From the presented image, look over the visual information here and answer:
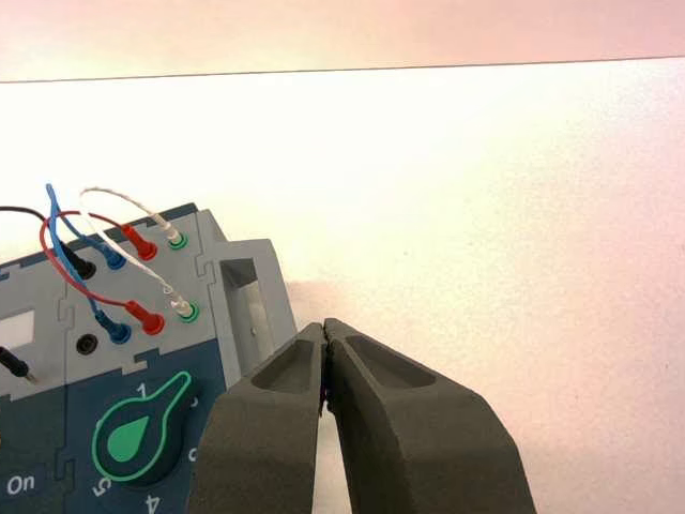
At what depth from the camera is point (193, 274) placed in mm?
293

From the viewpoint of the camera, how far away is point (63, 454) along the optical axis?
24.0 cm

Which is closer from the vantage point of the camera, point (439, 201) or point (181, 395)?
point (181, 395)

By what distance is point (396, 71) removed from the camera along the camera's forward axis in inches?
19.48

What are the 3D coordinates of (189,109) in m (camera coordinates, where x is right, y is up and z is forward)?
(-0.172, 0.166, 0.497)

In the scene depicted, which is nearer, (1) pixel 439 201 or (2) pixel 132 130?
(1) pixel 439 201

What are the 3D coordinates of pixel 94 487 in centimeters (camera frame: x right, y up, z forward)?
(-13.3, -12.4, 22.9)

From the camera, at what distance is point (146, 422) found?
8.87 inches

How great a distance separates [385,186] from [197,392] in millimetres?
253

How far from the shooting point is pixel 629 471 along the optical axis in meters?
0.297

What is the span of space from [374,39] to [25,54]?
16.78 inches

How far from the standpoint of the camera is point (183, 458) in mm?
233

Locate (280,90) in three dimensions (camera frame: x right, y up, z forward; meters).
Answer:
(-0.069, 0.184, 0.498)

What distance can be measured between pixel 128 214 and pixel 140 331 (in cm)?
19.8

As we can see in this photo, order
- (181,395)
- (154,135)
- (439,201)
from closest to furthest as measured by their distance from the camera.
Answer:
(181,395) → (439,201) → (154,135)

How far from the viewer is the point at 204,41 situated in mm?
488

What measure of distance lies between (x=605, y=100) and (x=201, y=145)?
0.392 meters

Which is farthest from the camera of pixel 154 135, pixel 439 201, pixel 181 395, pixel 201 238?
pixel 154 135

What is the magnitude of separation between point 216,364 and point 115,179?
0.294m

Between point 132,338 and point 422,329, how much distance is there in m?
0.206

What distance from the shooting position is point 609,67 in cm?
46.9

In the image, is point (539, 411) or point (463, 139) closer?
point (539, 411)

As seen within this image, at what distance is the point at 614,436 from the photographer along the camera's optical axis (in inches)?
12.08
